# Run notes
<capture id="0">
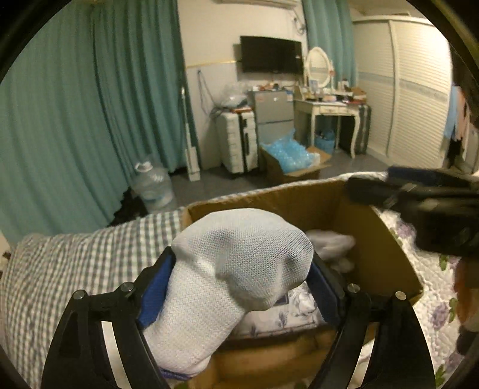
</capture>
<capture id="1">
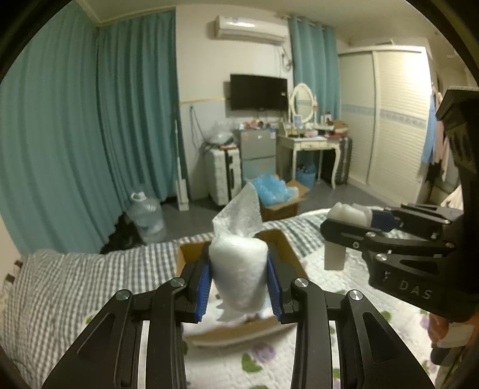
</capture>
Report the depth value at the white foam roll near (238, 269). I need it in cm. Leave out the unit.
9.5
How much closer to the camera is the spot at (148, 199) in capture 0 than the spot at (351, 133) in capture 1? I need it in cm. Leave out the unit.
85.1
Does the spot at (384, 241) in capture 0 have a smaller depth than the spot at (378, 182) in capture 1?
Yes
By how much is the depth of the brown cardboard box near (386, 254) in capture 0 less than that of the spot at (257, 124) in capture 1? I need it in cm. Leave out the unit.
164.9
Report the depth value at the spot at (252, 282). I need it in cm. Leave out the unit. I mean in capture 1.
9.6
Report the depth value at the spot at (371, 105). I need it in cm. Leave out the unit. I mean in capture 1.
166.8
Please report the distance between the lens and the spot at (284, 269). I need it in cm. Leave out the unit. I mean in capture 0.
8.5
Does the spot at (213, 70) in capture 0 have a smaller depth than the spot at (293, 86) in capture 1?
Yes
